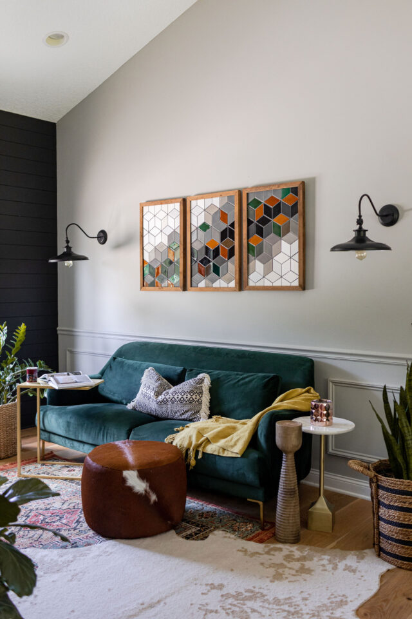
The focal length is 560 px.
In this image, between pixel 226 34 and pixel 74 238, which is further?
pixel 74 238

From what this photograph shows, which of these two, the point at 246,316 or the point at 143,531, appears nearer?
the point at 143,531

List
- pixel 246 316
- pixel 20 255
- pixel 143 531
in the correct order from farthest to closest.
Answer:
pixel 20 255
pixel 246 316
pixel 143 531

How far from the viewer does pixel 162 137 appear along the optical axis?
14.8 ft

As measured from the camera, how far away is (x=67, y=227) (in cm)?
505

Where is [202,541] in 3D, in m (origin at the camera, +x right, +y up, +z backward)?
(-0.02, -1.15, -2.80)

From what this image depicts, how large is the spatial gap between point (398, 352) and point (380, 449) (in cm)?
59

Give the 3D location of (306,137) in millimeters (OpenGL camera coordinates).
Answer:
(646, 1105, -3611)

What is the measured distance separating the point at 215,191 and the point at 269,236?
0.61 meters

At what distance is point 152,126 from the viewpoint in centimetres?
457

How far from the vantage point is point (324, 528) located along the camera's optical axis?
2949 mm

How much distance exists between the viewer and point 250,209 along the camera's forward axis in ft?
12.8

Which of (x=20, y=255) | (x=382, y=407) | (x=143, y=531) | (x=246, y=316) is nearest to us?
(x=143, y=531)

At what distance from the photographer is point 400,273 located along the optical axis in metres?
3.24

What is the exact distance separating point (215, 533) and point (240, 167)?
242 centimetres

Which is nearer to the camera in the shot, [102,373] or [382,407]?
[382,407]

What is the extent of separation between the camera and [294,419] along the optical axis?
10.4 ft

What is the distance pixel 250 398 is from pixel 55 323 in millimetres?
2724

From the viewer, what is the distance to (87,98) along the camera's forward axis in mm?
5117

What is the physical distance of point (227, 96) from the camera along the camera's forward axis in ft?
13.2

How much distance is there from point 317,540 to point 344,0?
3082 millimetres

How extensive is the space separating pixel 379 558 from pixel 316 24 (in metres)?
3.08

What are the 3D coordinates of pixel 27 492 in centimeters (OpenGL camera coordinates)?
(-45, -46, -140)
